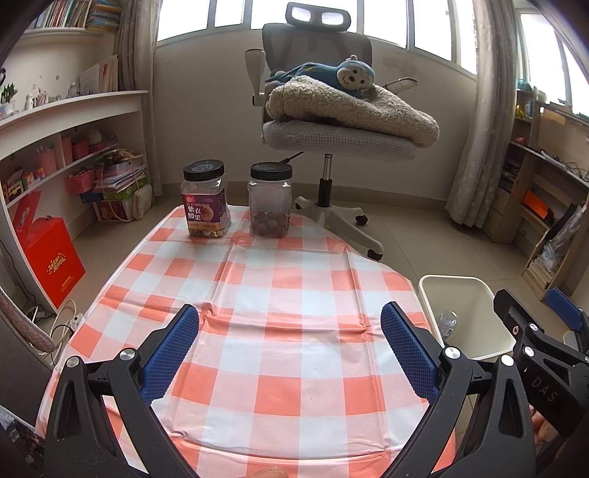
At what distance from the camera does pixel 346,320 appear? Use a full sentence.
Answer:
The estimated depth of pixel 346,320 from the camera is 13.4 inches.
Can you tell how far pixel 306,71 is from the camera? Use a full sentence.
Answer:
The camera sees pixel 306,71 at a depth of 22.0 inches.
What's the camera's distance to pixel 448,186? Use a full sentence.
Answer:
The camera sees pixel 448,186 at a depth of 51.4 inches.
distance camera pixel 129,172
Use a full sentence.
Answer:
The camera sees pixel 129,172 at a depth of 39.1 inches.
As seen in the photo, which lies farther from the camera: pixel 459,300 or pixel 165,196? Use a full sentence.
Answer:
From the camera's viewpoint, the farther of pixel 459,300 and pixel 165,196 is pixel 165,196.
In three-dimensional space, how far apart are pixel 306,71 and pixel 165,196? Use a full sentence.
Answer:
The distance of pixel 306,71 from pixel 165,196 is about 48.0 inches.
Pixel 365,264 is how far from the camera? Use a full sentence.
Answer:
The scene depth at pixel 365,264 is 17.9 inches.
